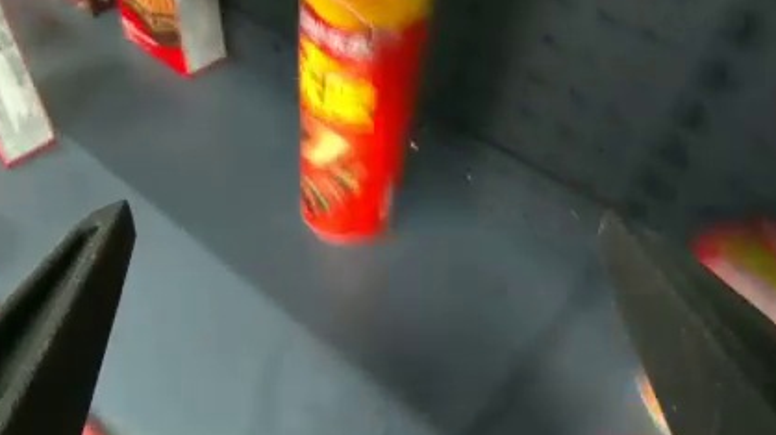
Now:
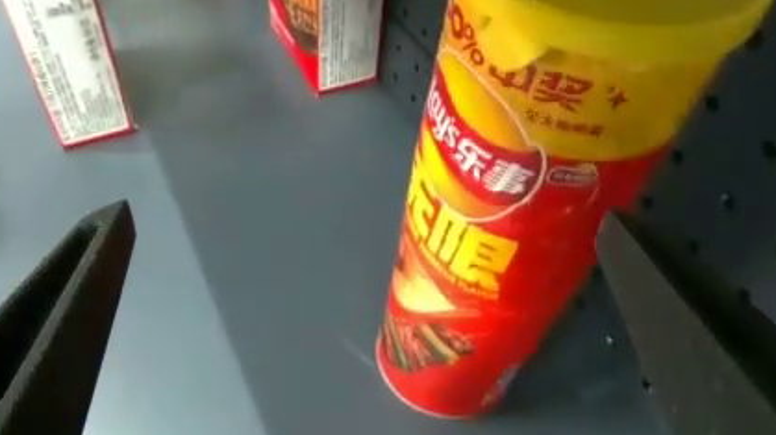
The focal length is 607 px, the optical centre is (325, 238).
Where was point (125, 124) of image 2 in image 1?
[49, 135]
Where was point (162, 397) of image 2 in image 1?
[171, 297]
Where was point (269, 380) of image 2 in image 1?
[240, 263]
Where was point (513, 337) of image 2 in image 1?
[386, 155]
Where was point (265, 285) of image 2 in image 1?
[210, 210]
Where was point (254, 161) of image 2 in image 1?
[161, 136]
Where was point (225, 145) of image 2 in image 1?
[133, 131]
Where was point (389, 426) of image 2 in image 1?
[330, 261]
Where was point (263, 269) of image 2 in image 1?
[203, 201]
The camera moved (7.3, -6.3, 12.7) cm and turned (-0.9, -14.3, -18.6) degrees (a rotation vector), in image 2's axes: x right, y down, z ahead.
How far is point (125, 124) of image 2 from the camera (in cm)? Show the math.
In image 1: (49, 135)
Lens distortion: small
Without the rotation = (49, 135) rotated by (0.9, 14.3, 18.6) degrees = (258, 79)
Disparity in x = 258 - 125 = 133 px
Pixels from centre = 258 - 325 = -67 px
Depth = (focal length * move right - pixels from centre * move ahead) / disparity = (607 * 7.3 - (-67) * 12.7) / 133 = (4431.1 - (-850.9)) / 133 = 5282 / 133 = 39.7 cm
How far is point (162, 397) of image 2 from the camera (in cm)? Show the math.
In image 1: (171, 297)
Lens distortion: small
Without the rotation = (171, 297) rotated by (0.9, 14.3, 18.6) degrees = (314, 259)
Disparity in x = 314 - 162 = 152 px
Pixels from centre = 314 - 325 = -11 px
Depth = (focal length * move right - pixels from centre * move ahead) / disparity = (607 * 7.3 - (-11) * 12.7) / 152 = (4431.1 - (-139.7)) / 152 = 4570.8 / 152 = 30.1 cm
